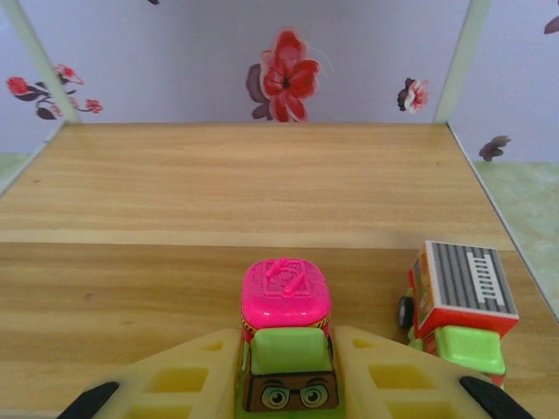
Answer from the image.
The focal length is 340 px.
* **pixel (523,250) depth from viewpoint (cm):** 36.7
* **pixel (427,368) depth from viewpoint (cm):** 6.8
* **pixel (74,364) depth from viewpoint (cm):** 13.4
